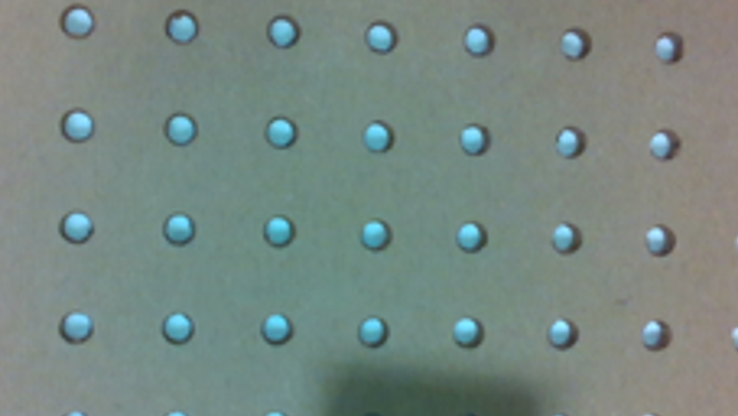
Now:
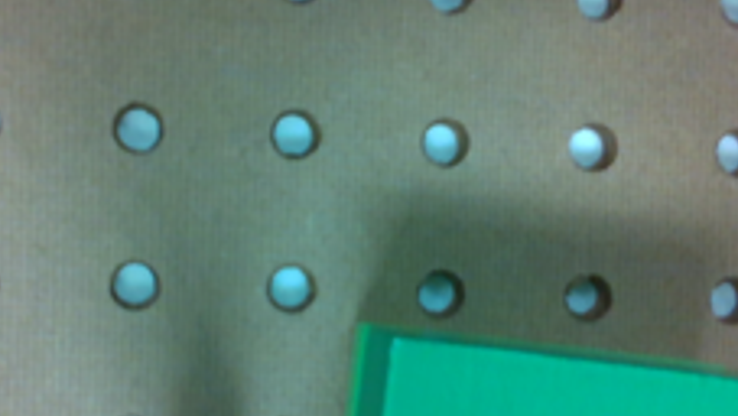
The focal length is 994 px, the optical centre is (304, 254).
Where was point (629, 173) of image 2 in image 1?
[492, 349]
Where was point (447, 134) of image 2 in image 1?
[375, 325]
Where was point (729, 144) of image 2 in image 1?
[560, 325]
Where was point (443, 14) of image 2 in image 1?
[372, 251]
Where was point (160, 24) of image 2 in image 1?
[192, 263]
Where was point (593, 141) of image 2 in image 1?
[470, 326]
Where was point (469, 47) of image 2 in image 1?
[388, 271]
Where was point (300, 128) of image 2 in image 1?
[280, 322]
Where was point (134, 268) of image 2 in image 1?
[176, 414]
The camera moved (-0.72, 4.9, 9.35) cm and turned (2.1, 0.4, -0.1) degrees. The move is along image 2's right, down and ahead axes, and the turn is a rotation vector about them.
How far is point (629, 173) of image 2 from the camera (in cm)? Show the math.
Same point in image 1: (492, 349)
Lens distortion: small
Without the rotation = (492, 349) rotated by (-2.1, -0.4, 0.1) degrees = (485, 386)
Shift in y = 386 - 173 = 213 px
Pixels from centre = 386 - 254 = 132 px
Depth = (focal length * move down - pixels from centre * move ahead) / shift = (994 * 4.9 - 132 * 9.35) / 213 = (4870.6 - 1234.2) / 213 = 3636.4 / 213 = 17.1 cm
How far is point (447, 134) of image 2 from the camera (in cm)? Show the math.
Same point in image 1: (375, 325)
Lens distortion: small
Without the rotation = (375, 325) rotated by (-2.1, -0.4, 0.1) degrees = (368, 362)
Shift in y = 362 - 134 = 228 px
Pixels from centre = 362 - 254 = 108 px
Depth = (focal length * move down - pixels from centre * move ahead) / shift = (994 * 4.9 - 108 * 9.35) / 228 = (4870.6 - 1009.8) / 228 = 3860.8 / 228 = 16.9 cm
